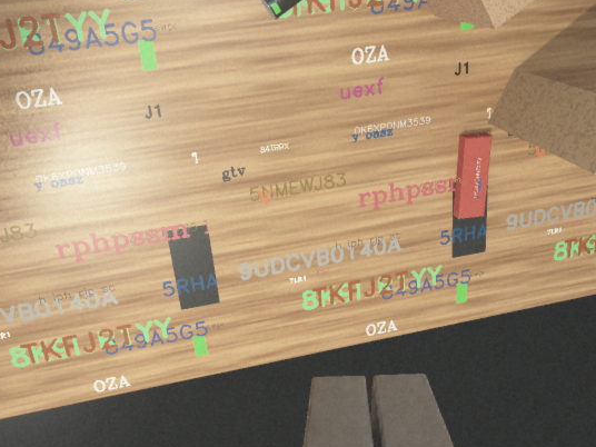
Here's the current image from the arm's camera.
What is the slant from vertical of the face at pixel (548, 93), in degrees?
0

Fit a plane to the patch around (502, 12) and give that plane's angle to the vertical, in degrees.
90

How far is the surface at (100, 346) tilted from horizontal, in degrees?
0

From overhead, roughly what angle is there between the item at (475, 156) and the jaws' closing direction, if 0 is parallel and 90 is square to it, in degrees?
89

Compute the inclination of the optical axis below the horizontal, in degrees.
65

